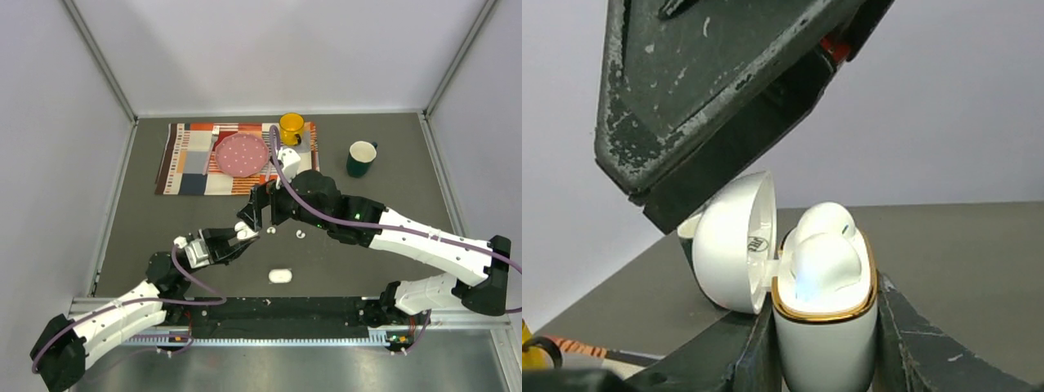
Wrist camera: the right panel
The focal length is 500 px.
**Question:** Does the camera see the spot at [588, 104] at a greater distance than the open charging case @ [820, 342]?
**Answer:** Yep

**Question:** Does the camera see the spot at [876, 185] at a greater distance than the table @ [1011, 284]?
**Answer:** Yep

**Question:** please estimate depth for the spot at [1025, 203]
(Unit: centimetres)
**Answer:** Around 70.2 cm

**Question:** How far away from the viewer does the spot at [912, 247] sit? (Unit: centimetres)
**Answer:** Around 67.0 cm

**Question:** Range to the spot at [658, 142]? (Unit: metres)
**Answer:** Around 0.103 m

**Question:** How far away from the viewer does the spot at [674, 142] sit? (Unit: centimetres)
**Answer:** Around 10.3 cm

